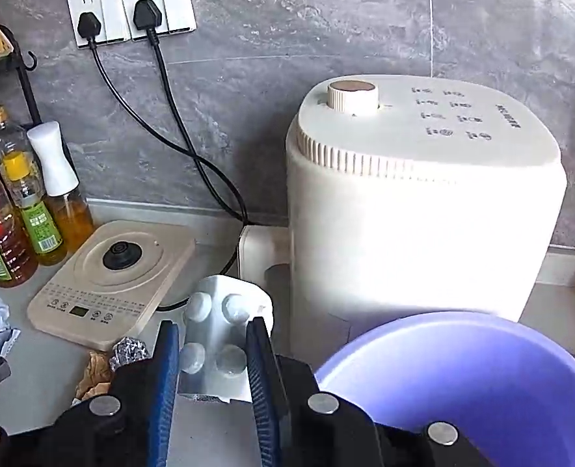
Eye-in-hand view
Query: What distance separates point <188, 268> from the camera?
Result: 0.531 m.
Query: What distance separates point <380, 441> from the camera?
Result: 0.077 m.
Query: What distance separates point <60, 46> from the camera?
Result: 0.448 m.
